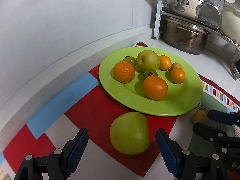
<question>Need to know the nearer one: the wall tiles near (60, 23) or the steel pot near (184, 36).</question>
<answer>The wall tiles</answer>
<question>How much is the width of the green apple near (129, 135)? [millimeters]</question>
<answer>Approx. 41 mm</answer>
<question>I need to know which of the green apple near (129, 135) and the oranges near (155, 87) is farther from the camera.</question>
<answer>The oranges</answer>
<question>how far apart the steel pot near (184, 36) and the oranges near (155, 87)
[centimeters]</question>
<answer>Approx. 29.2 cm</answer>
